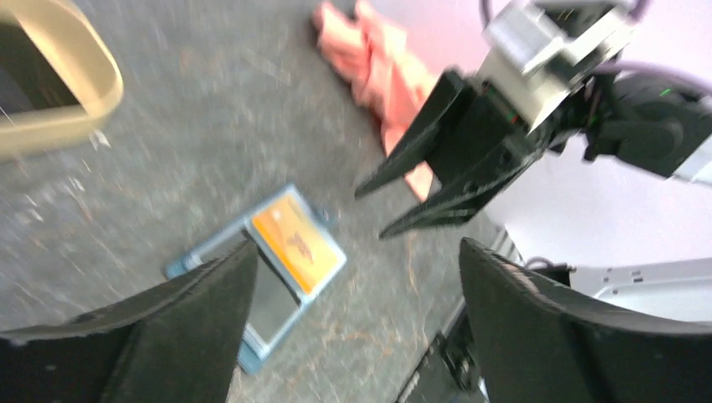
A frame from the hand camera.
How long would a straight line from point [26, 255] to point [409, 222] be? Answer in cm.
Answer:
It's about 24.3 centimeters.
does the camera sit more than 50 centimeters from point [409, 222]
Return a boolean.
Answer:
false
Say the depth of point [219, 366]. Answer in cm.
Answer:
Around 10.9 centimeters.
